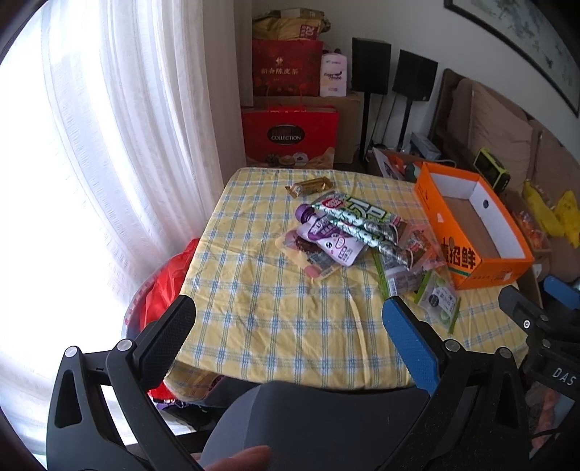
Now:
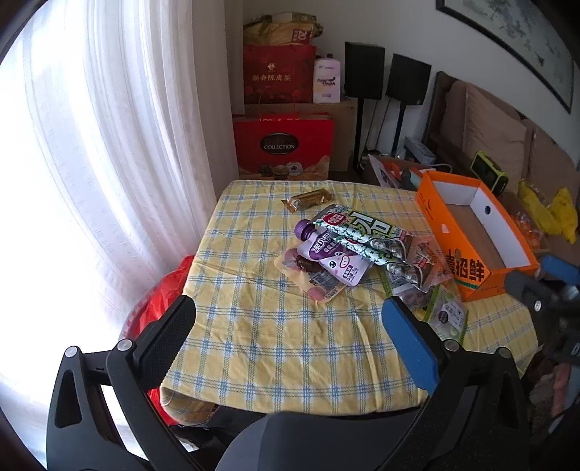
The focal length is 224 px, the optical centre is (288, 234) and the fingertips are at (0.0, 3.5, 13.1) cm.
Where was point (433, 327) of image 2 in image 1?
[423, 309]
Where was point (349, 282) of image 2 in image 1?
[344, 262]
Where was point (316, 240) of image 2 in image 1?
[315, 222]
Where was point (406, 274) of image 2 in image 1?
[396, 255]
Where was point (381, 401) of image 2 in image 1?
[369, 378]
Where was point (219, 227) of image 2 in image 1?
[225, 209]
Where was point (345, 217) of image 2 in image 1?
[342, 202]
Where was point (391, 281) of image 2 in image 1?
[383, 263]
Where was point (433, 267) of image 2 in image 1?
[425, 253]
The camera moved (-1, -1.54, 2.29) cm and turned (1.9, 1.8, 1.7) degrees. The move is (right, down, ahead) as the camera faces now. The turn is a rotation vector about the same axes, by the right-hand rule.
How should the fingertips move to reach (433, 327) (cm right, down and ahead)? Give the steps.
In image 1: (423, 309)
Lens distortion: too large to triangulate
Depth ~ 21.5 cm
Right of the camera ~ 17.7 cm
Down from the camera ~ 11.4 cm
Offset = (right, down, depth) - fingertips = (17.7, 11.4, 21.5) - (0.0, 3.5, 13.1) = (17.7, 7.9, 8.4) cm
Between the fingers? no
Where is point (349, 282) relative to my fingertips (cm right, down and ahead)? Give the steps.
In image 1: (344, 262)
Lens distortion: too large to triangulate
Depth ~ 27.0 cm
Right of the camera ~ 7.7 cm
Down from the camera ~ 6.0 cm
Offset = (right, down, depth) - fingertips = (7.7, 6.0, 27.0) - (0.0, 3.5, 13.1) = (7.7, 2.5, 13.9) cm
Between the fingers? no
